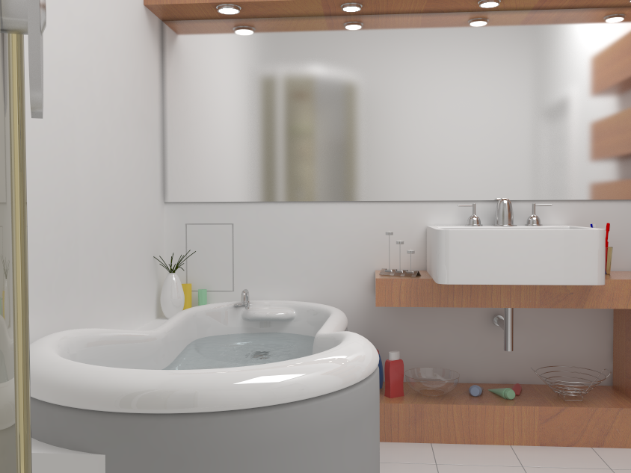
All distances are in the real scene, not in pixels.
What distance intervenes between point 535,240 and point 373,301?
0.90 metres

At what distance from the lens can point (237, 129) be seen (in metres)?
3.22

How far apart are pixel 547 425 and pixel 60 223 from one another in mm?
2098

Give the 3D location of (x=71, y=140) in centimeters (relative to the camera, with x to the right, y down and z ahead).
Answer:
(-83, -33, 225)

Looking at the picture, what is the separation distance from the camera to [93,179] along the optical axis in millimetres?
2437

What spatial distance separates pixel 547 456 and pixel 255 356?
1.25 metres

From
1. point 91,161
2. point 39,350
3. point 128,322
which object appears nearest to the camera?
point 39,350

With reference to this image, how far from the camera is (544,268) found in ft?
8.51

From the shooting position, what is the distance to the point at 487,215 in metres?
3.14

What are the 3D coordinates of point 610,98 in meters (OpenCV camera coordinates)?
(1.36, -0.64, 3.06)

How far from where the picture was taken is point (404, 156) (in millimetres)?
3154

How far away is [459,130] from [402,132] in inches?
10.5

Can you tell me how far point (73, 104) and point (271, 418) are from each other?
4.55 feet

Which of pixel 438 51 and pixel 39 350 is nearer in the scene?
pixel 39 350

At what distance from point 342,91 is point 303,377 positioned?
1.94m

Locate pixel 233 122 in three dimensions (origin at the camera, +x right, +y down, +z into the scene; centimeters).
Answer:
(-40, -56, 322)

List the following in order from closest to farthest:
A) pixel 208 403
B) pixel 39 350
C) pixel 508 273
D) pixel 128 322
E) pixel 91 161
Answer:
pixel 208 403 < pixel 39 350 < pixel 91 161 < pixel 508 273 < pixel 128 322

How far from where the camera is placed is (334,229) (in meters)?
3.21

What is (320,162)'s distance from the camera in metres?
3.19

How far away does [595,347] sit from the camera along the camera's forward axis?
3127mm

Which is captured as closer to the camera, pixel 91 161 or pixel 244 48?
pixel 91 161

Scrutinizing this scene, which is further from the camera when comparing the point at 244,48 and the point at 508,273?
the point at 244,48

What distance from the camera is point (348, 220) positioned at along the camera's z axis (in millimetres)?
3198
